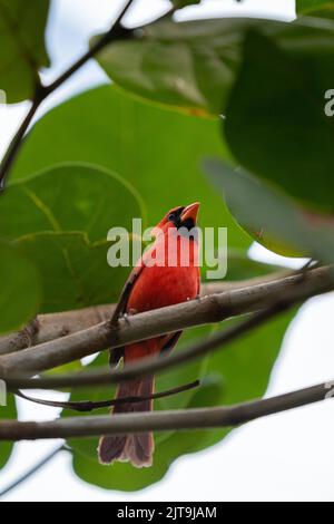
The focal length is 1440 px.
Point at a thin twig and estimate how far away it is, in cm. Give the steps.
Location: (151, 360)
Edge pixels: (9, 387), (292, 304)
Apparent size = √((292 − 9)² + (387 − 304)²) = 295 px
Physical size ≈ 22.0 cm
Depth = focal length × physical size / apparent size = 1440 × 22.0 / 295 = 107.4 cm
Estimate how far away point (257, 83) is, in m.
1.05
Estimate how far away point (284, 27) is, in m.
1.11
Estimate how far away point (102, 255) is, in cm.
155.4
